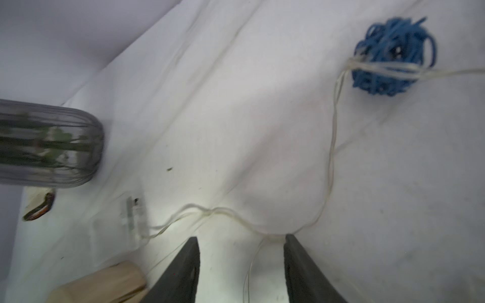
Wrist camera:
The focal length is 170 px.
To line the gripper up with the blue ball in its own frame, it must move 9.5 centimetres up.
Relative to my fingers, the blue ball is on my right.
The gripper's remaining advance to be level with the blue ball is 3.2 centimetres.
